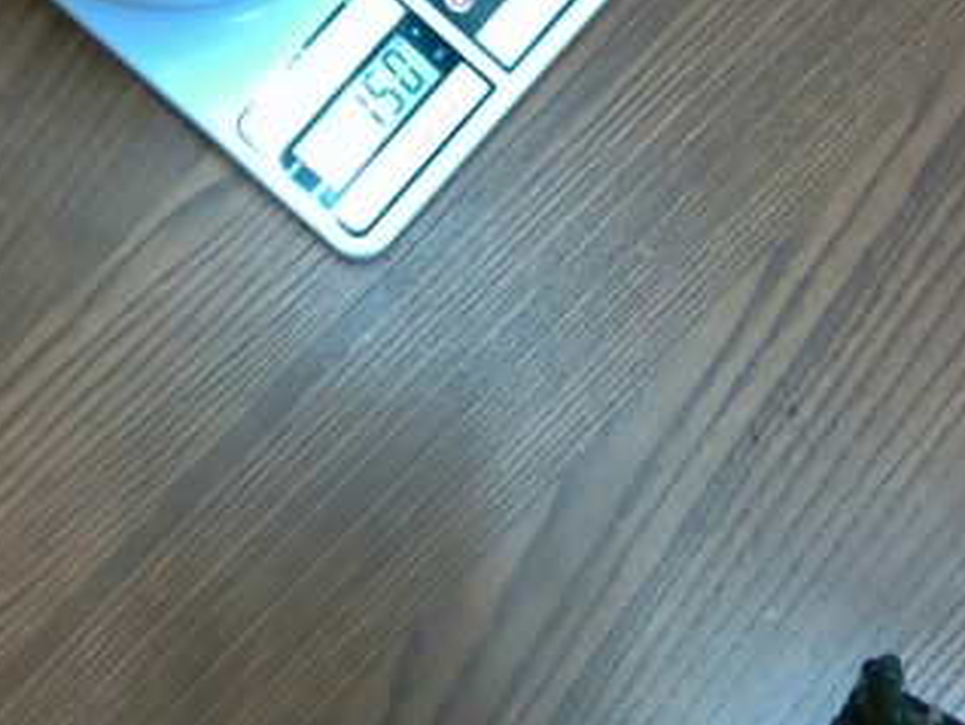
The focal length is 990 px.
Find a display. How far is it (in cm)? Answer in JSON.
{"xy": [388, 86], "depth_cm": 32.2}
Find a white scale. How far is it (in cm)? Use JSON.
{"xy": [348, 38], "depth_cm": 32.1}
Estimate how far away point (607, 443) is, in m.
0.33
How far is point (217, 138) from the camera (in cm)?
32.1
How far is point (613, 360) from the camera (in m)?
0.33
